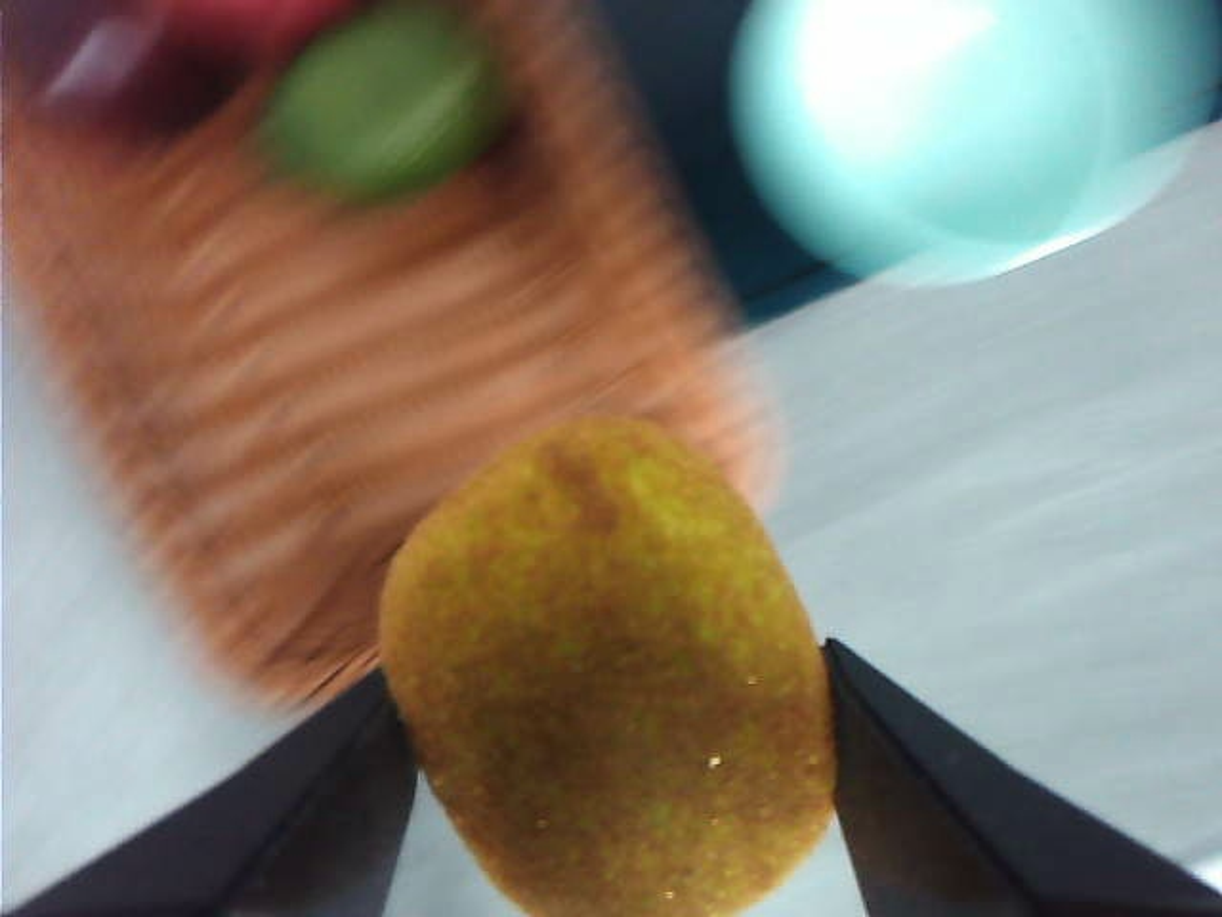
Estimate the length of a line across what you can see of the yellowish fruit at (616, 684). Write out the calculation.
True span ≈ 5.1 cm
Opposite edges: (429, 778), (797, 594)
Apparent span = √((797 − 429)² + (778 − 594)²) = 411 px
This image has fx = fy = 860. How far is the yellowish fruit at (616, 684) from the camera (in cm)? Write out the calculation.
Depth = focal length × true span / apparent span = 860 × 5.1 / 411 = 10.7 cm
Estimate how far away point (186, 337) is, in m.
0.317
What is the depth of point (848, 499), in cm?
33.0
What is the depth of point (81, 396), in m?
0.280
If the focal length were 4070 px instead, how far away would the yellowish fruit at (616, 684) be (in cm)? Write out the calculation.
Depth = focal length × true span / apparent span = 4070 × 5.1 / 411 = 50.5 cm
